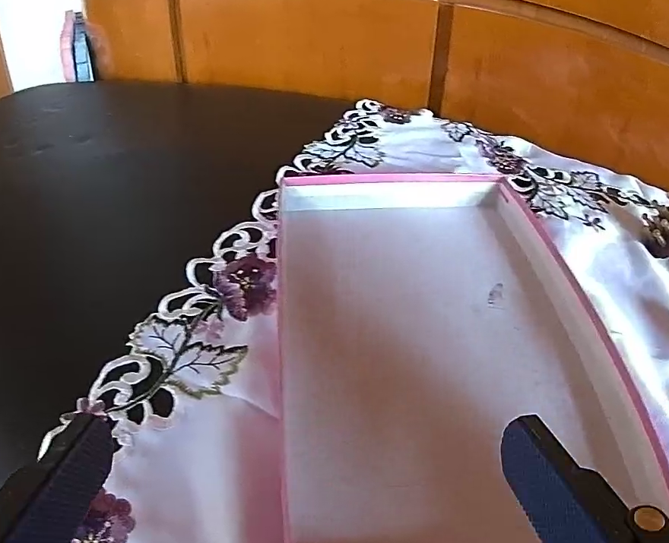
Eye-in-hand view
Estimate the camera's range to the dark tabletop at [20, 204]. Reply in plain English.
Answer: In this image, the depth of the dark tabletop at [20, 204] is roughly 40.0 centimetres.
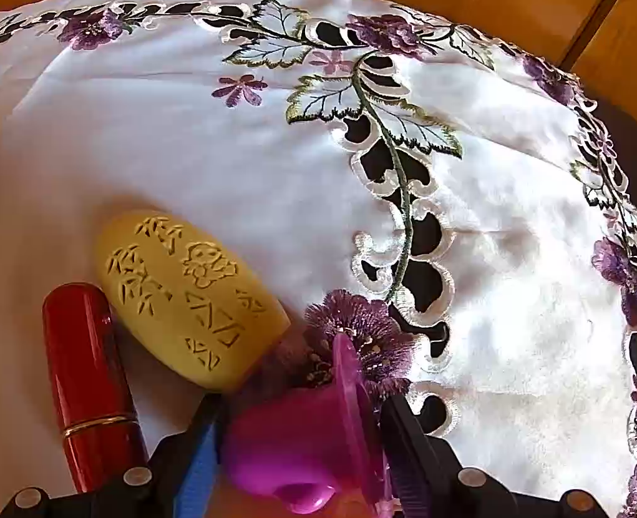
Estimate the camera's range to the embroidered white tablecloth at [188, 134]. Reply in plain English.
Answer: In this image, the depth of the embroidered white tablecloth at [188, 134] is roughly 17.1 centimetres.
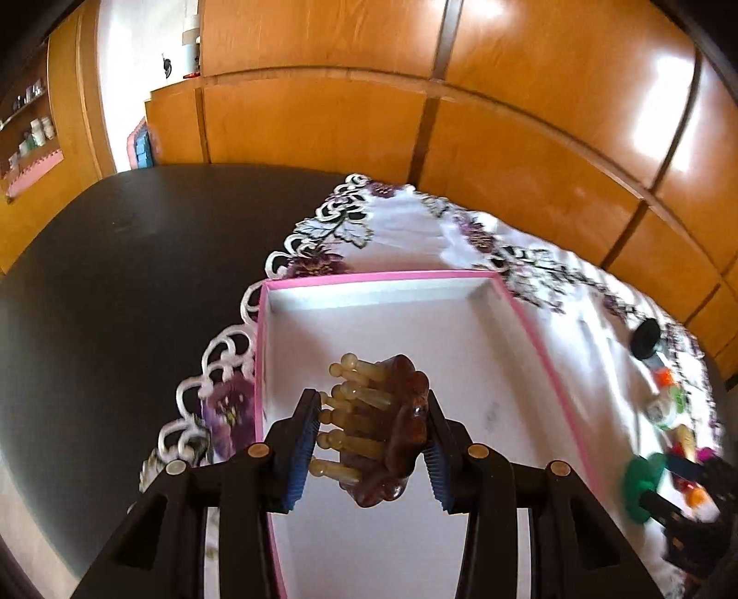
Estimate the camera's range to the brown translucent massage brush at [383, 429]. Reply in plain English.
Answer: In this image, the depth of the brown translucent massage brush at [383, 429] is roughly 10.1 centimetres.
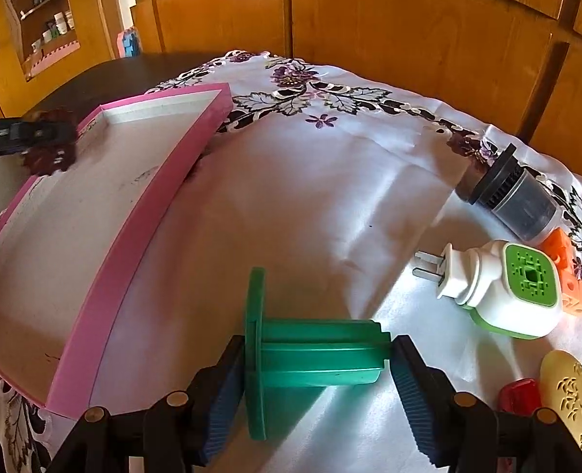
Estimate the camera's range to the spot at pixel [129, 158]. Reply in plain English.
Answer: In this image, the depth of the spot at pixel [129, 158] is roughly 25.2 centimetres.
